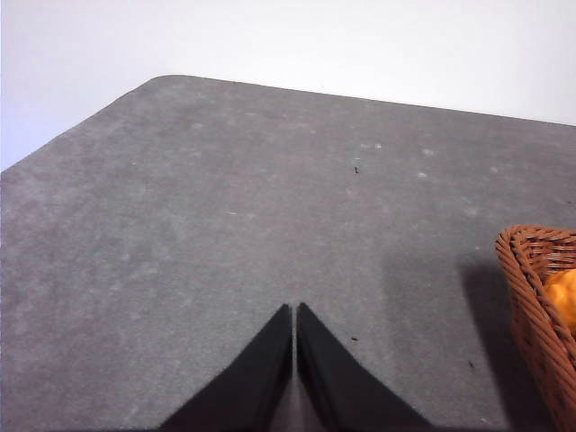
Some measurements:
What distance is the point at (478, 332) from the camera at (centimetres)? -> 28.7 cm
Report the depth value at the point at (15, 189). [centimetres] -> 37.6 cm
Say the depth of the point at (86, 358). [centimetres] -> 23.8 cm
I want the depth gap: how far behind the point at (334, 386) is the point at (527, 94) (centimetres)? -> 61.2 cm
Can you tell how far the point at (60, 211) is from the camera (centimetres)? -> 35.6 cm
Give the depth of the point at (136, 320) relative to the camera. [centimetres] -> 26.5 cm
